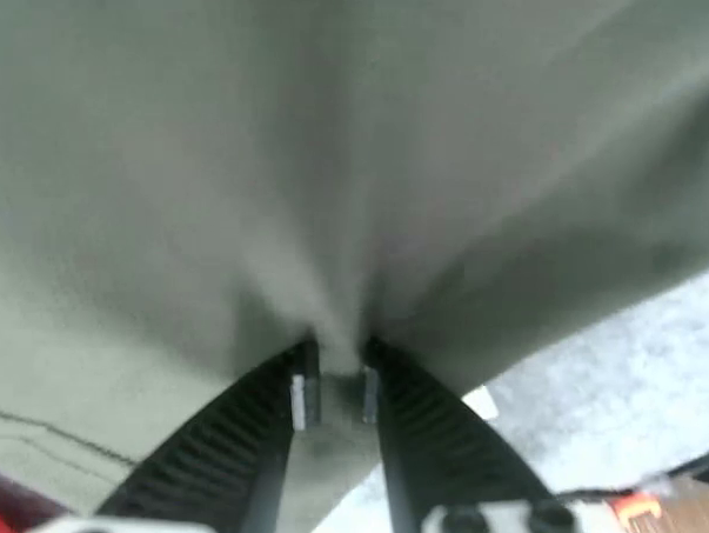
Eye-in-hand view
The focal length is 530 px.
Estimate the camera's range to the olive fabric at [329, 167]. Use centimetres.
Roughly 9.5 cm.
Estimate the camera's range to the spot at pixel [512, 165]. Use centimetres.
Roughly 10.0 cm.
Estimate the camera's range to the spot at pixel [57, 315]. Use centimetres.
Roughly 10.5 cm.
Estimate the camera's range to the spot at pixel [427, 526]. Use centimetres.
Roughly 7.5 cm.
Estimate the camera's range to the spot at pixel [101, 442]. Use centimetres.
Roughly 12.8 cm.
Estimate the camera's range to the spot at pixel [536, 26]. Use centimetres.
Roughly 8.5 cm.
